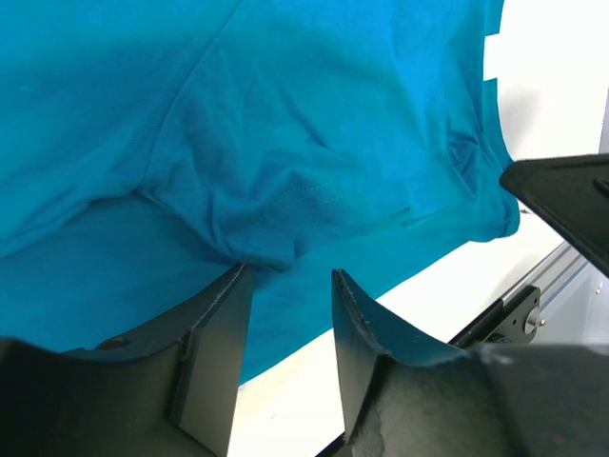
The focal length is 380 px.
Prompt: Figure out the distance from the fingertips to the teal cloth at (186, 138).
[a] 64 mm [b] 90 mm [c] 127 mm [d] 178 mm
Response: [a] 64 mm

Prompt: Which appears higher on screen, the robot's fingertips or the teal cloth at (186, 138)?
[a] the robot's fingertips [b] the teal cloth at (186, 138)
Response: [b] the teal cloth at (186, 138)

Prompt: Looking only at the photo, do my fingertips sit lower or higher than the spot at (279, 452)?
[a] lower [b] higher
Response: [b] higher

